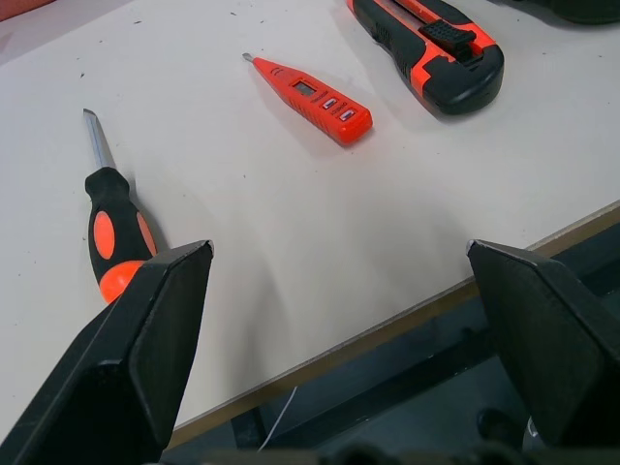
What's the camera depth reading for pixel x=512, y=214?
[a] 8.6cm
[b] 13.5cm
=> b
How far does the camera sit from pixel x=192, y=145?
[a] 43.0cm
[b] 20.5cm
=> b
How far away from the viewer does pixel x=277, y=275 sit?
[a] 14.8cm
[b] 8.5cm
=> a
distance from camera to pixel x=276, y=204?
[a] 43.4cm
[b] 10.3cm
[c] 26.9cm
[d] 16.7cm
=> d
